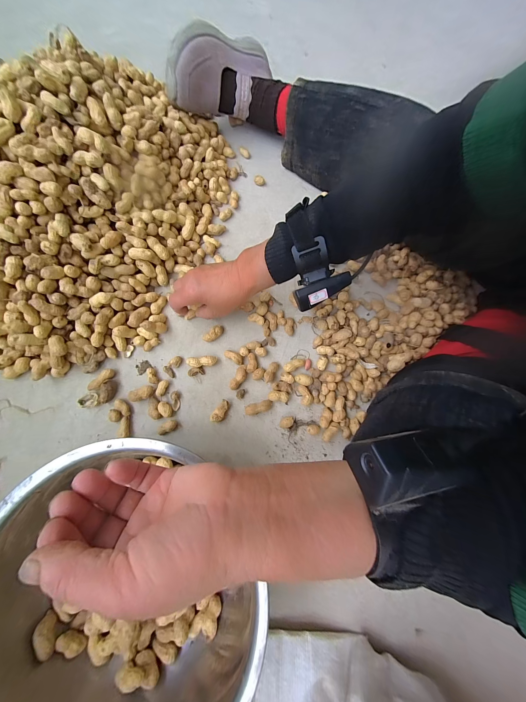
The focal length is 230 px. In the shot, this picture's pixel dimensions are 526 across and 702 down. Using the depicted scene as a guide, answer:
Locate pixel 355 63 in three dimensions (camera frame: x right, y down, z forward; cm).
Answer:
(24.7, -76.9, 62.9)

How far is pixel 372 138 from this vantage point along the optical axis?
1.046 ft

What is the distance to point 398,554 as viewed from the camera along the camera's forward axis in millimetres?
128

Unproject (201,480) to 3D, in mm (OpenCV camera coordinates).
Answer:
(-37, 78, 142)

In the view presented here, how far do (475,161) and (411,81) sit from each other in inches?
38.07

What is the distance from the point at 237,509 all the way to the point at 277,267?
22.8cm

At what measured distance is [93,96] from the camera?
1.077ft

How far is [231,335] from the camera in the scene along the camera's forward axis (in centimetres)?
36.3

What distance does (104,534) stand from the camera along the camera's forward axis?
0.151 metres

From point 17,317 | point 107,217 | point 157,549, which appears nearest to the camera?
point 157,549

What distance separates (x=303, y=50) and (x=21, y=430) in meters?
0.989

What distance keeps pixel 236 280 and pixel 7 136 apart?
1.070 feet

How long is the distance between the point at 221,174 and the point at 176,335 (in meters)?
0.310

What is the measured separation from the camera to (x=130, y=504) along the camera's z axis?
0.538ft

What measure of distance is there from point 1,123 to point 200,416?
425 millimetres

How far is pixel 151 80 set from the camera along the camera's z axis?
0.440m

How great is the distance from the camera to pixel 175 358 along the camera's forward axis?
33.8 cm

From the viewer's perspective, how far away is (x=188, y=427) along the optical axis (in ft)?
1.055

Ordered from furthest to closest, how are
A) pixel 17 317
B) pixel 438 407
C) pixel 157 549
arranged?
pixel 17 317 → pixel 438 407 → pixel 157 549

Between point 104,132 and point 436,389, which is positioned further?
point 104,132

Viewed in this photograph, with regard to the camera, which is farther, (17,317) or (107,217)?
(107,217)

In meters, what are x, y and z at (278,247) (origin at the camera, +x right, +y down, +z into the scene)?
(0.017, -0.113, 0.256)

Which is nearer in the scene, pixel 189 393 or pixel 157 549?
pixel 157 549
